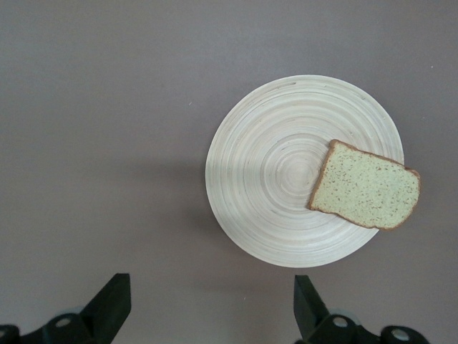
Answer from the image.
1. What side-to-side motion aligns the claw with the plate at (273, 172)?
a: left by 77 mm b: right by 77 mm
b
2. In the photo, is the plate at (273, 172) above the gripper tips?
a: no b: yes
b
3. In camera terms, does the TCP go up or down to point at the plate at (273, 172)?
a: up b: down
a
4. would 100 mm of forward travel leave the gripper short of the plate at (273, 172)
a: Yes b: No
a
